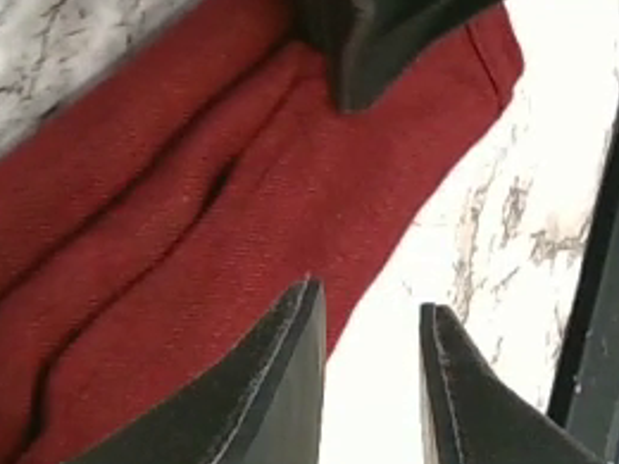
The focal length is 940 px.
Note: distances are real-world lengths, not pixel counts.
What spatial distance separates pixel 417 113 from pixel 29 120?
0.127 m

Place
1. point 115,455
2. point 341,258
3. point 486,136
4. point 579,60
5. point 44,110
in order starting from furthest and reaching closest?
point 579,60
point 486,136
point 341,258
point 44,110
point 115,455

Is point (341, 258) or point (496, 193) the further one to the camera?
point (496, 193)

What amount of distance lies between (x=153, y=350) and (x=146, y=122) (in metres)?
0.050

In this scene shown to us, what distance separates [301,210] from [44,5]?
0.265ft

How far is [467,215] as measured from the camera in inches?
12.96

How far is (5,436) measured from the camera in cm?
18.5

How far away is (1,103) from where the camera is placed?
0.195 metres

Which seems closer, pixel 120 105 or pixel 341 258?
pixel 120 105

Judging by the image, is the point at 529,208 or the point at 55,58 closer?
the point at 55,58

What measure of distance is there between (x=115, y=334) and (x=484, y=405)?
11.9 cm

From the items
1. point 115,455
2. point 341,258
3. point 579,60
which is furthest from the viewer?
point 579,60

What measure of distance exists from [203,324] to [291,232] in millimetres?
37

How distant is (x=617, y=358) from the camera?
42.7cm

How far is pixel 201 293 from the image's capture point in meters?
0.219

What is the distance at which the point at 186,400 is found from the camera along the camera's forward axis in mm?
102

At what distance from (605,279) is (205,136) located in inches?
10.31

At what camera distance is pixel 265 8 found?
23.3 cm

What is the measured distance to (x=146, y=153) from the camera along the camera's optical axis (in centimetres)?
21.1

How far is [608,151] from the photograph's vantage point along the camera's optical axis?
0.425 m

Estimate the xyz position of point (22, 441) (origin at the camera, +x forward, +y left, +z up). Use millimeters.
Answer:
(189, 55, -41)

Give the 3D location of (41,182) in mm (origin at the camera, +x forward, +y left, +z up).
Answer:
(193, 53, 10)

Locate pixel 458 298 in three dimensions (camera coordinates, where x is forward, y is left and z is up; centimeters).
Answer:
(32.2, -5.2, -2.3)
